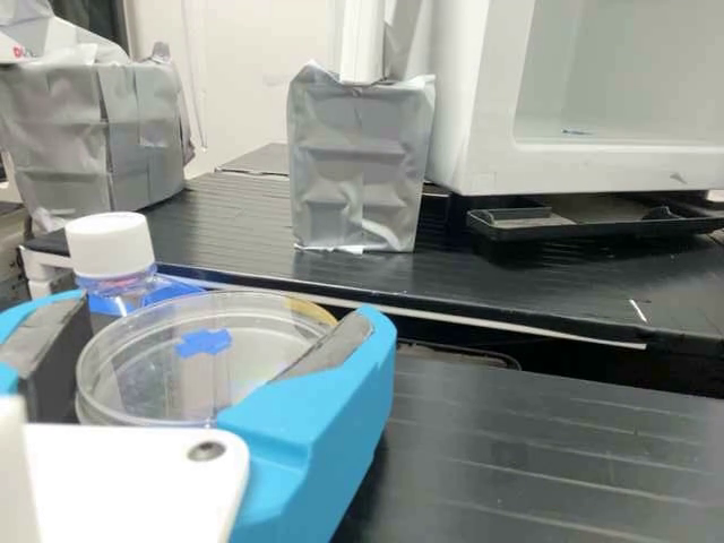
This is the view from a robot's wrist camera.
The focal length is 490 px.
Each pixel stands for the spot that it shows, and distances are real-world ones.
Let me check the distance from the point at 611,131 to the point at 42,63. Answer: approximately 0.476 m
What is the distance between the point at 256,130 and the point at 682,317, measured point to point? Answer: approximately 1.057 m
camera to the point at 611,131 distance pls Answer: approximately 0.472 m
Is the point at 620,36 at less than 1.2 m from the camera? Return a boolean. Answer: true
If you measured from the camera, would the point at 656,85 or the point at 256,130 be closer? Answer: the point at 656,85
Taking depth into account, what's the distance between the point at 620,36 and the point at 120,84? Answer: approximately 0.522 m
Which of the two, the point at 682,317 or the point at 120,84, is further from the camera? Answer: the point at 120,84
